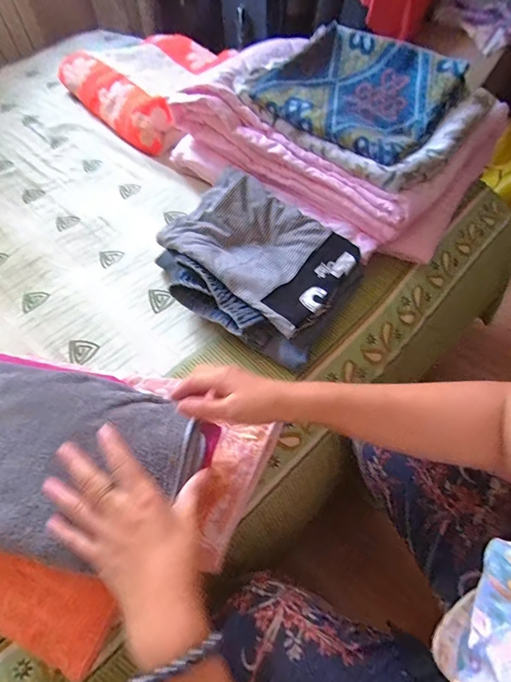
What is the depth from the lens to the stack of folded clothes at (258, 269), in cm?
61.4
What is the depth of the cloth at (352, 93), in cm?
64.1
